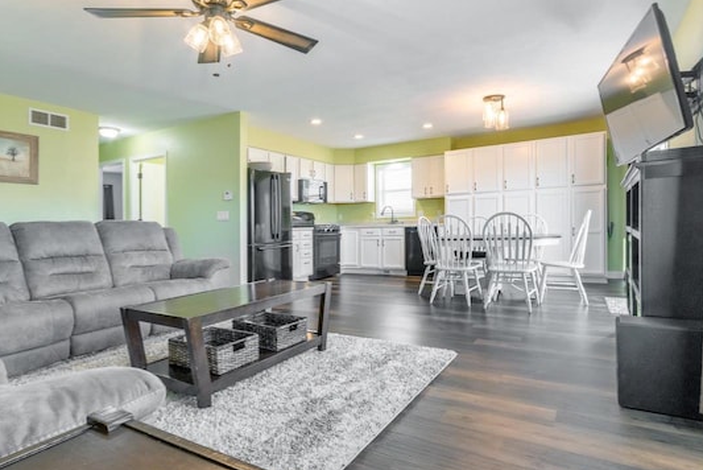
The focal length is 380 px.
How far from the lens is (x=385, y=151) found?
7465 millimetres

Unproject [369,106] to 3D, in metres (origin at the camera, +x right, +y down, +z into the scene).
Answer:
(0.25, -1.70, 4.98)

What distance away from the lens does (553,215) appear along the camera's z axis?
5716mm

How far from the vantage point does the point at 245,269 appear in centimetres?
529

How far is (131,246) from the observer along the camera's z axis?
11.8ft

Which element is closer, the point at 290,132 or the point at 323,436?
the point at 323,436

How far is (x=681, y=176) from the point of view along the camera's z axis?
6.18 ft

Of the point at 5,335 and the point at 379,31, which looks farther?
the point at 379,31

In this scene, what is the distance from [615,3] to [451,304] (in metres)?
3.01

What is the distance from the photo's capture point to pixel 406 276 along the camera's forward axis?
673cm

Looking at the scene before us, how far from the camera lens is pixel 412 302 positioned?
437cm

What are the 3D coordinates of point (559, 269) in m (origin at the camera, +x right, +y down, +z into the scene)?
(3.14, 0.52, 5.76)

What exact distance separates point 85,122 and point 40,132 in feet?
1.86

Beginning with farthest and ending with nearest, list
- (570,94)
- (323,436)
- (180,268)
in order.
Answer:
1. (570,94)
2. (180,268)
3. (323,436)

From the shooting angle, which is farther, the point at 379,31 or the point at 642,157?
the point at 379,31

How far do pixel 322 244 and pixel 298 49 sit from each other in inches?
175

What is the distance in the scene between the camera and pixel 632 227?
2.92 metres

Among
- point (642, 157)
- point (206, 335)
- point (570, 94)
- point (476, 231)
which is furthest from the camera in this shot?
point (476, 231)

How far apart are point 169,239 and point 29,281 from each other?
1.24 m

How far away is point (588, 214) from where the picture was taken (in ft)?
13.5

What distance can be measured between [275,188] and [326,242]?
170cm

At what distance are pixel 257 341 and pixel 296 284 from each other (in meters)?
0.52

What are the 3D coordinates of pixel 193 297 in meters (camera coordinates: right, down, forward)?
(-0.98, 0.38, 2.40)
